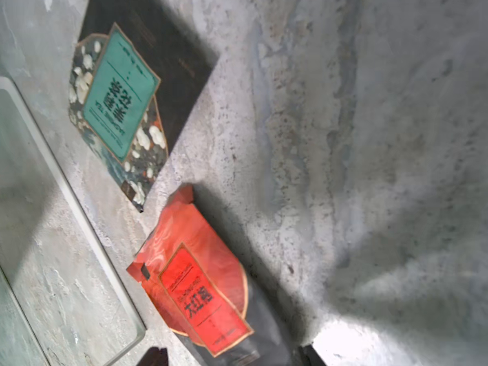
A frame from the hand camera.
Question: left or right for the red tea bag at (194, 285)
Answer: Left.

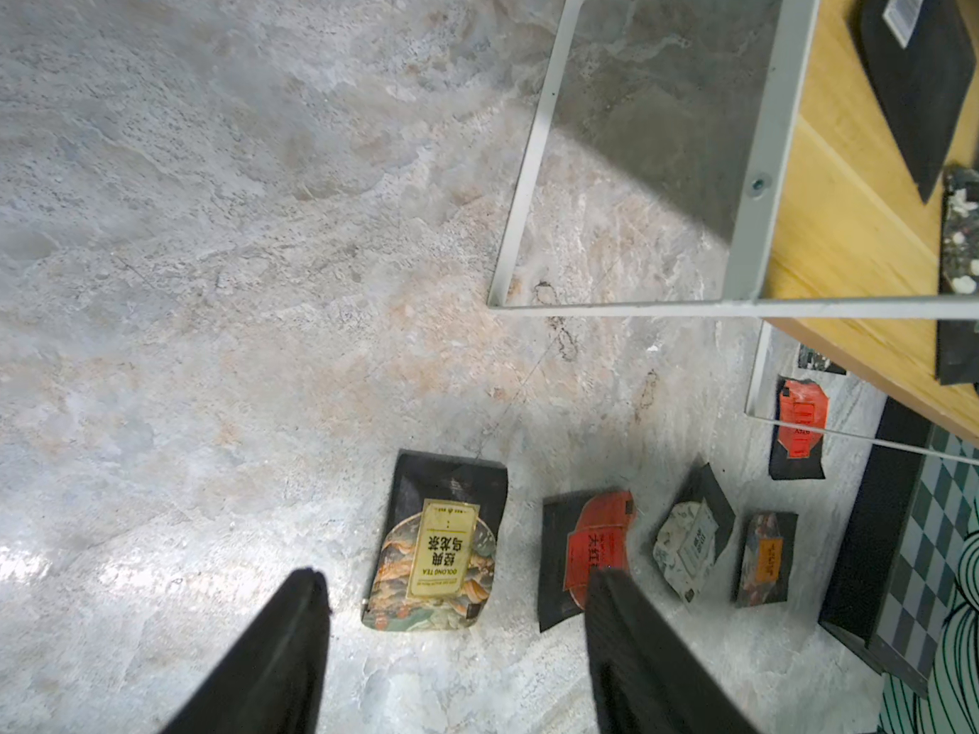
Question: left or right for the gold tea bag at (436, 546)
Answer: Left.

